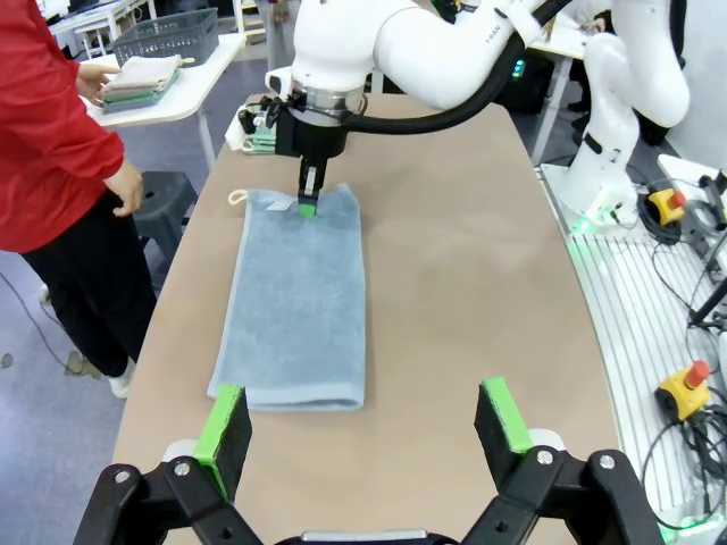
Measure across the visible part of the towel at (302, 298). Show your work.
Physical size ≈ 17.8 cm
Edge pixels: (230, 298), (365, 298)
Size in pixels = 365 - 230 = 135 px
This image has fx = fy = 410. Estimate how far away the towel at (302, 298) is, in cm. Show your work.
Distance from the camera = focal length × physical size / size in pixels = 410 × 17.8 / 135 = 54.1 cm
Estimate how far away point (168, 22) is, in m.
1.01
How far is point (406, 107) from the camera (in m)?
0.84
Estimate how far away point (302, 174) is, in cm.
52.4
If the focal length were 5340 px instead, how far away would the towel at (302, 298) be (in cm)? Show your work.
Distance from the camera = focal length × physical size / size in pixels = 5340 × 17.8 / 135 = 704.1 cm
